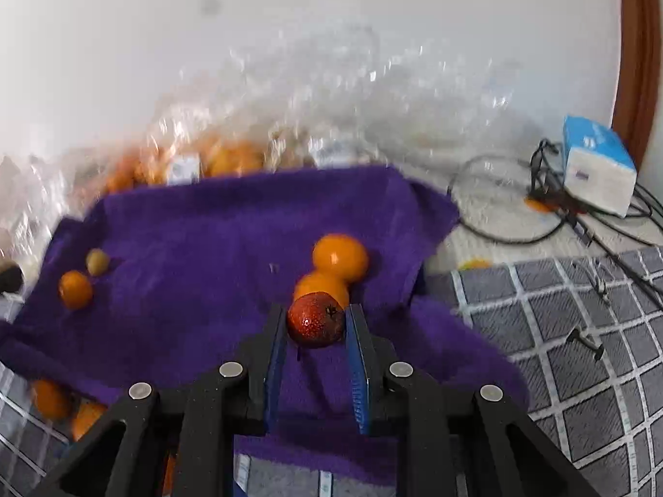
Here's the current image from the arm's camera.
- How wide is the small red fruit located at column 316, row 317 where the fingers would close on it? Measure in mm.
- 21 millimetres.
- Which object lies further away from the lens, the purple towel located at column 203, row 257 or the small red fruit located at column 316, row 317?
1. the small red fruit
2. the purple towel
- 2. the purple towel
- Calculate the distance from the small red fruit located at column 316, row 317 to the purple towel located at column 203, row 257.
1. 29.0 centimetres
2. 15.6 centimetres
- 2. 15.6 centimetres
